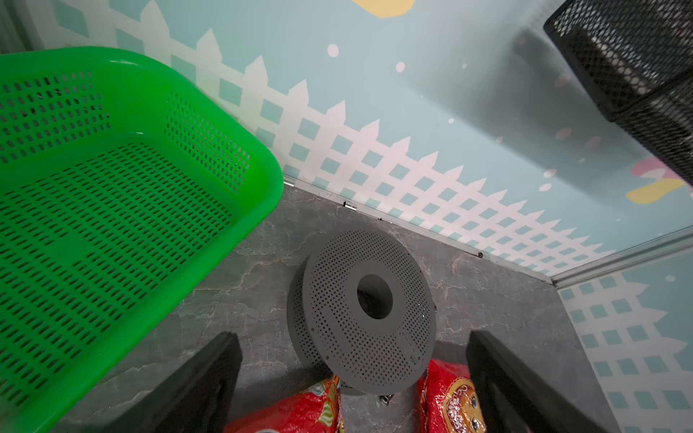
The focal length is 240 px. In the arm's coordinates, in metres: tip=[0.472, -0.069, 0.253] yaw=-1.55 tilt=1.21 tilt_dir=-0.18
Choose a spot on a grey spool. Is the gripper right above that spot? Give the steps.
Grey spool: at (366, 293)
Going straight down, the gripper lands at: (248, 396)
Error right in the image ≈ 0.134 m
Error up in the image ≈ 0.117 m
Image right, in the arm's axes = (cos(yaw), sin(yaw)) = (cos(-1.55), sin(-1.55)) = (0.021, -1.000)
Image up, in the arm's axes = (-sin(yaw), cos(yaw)) = (1.000, 0.021)
Move = error right × image right + error up × image up = 0.134 × (0.021, -1.000) + 0.117 × (1.000, 0.021) = (0.120, -0.132) m
New position = tip + move = (0.472, -0.069) + (0.120, -0.132) = (0.592, -0.201) m
Length of the move = √(0.120² + (-0.132)²) = 0.178 m
Lined up (within 0.02 m)? 0.178 ≥ 0.02, so no
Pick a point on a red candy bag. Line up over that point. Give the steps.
Red candy bag: at (448, 400)
Going straight down, the gripper lands at: (248, 396)
Error right in the image ≈ 0.239 m
Error up in the image ≈ -0.001 m
Image right, in the arm's axes = (cos(yaw), sin(yaw)) = (cos(-1.55), sin(-1.55)) = (0.021, -1.000)
Image up, in the arm's axes = (-sin(yaw), cos(yaw)) = (1.000, 0.021)
Move = error right × image right + error up × image up = 0.239 × (0.021, -1.000) + (-0.001) × (1.000, 0.021) = (0.004, -0.239) m
New position = tip + move = (0.472, -0.069) + (0.004, -0.239) = (0.476, -0.308) m
Length of the move = √(0.004² + (-0.239)²) = 0.239 m
Lined up already (within 0.02 m)? 0.239 ≥ 0.02, so no
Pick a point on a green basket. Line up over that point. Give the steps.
Green basket: at (138, 182)
Going straight down, the gripper lands at: (248, 396)
Error right in the image ≈ -0.193 m
Error up in the image ≈ 0.206 m
Image right, in the arm's axes = (cos(yaw), sin(yaw)) = (cos(-1.55), sin(-1.55)) = (0.021, -1.000)
Image up, in the arm's axes = (-sin(yaw), cos(yaw)) = (1.000, 0.021)
Move = error right × image right + error up × image up = -0.193 × (0.021, -1.000) + 0.206 × (1.000, 0.021) = (0.202, 0.197) m
New position = tip + move = (0.472, -0.069) + (0.202, 0.197) = (0.674, 0.128) m
Length of the move = √(0.202² + 0.197²) = 0.282 m
Lined up already (within 0.02 m)? 0.282 ≥ 0.02, so no
